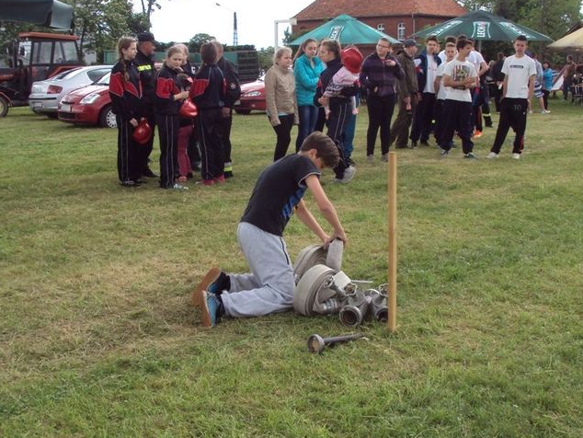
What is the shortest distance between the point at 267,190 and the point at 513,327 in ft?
5.93

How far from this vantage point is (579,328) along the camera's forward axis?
448cm

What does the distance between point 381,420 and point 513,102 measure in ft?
27.4

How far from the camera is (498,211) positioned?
7764 mm

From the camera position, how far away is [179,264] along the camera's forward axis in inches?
236

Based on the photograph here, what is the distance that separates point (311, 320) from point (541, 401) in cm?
160

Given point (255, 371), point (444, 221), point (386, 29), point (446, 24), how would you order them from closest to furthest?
point (255, 371) < point (444, 221) < point (446, 24) < point (386, 29)

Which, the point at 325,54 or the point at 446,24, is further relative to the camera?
the point at 446,24

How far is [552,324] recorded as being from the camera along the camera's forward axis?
4.57 meters

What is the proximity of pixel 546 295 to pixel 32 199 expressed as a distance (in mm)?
6018

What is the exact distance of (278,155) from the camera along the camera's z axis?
9.87m

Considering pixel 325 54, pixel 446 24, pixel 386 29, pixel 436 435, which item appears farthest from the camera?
pixel 386 29

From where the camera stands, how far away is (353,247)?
6416mm

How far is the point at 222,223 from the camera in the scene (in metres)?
7.31

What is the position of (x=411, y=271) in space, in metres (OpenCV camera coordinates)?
(0.93, 0.41, 5.68)

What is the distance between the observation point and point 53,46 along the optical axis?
22306mm

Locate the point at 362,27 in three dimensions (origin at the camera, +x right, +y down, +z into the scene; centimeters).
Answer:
(221, -596, 2275)

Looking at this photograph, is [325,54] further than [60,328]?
Yes

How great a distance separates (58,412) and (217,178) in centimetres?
612

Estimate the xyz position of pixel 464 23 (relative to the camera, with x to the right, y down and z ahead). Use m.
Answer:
(5.11, -5.77, 21.70)

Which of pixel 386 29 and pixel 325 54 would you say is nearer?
pixel 325 54

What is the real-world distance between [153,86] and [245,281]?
4.72 metres

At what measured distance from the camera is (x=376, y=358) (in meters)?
4.09
